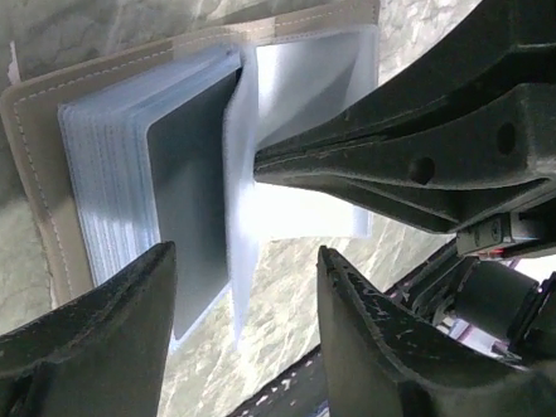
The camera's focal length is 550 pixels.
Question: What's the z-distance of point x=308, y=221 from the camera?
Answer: 0.243 m

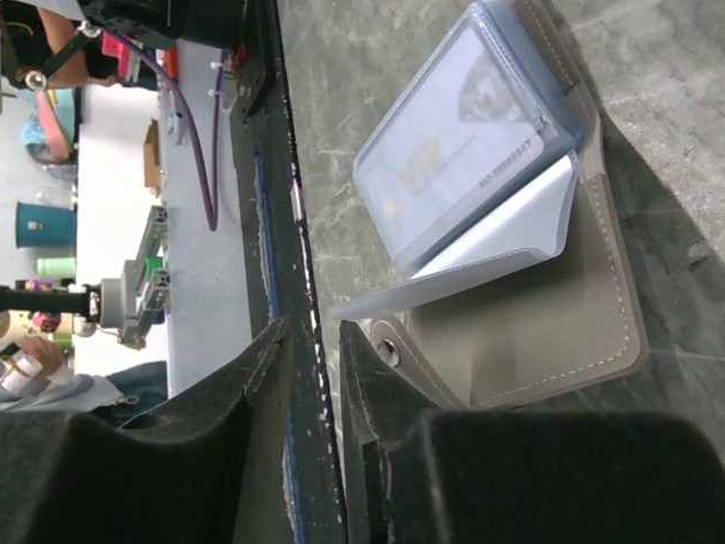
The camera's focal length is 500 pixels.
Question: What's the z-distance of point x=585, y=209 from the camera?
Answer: 0.146 m

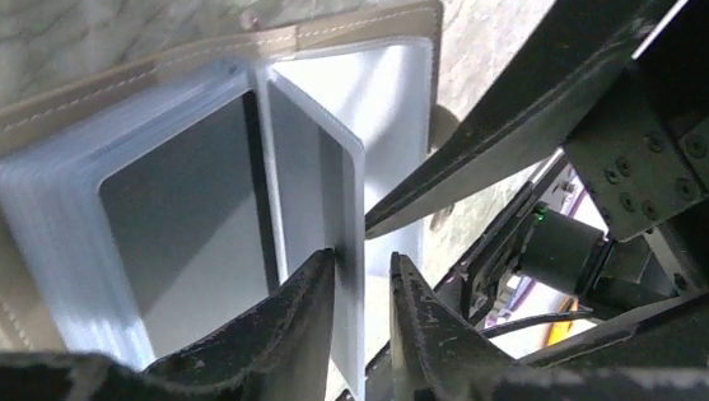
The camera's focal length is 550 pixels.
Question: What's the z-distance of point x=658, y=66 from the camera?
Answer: 0.142 m

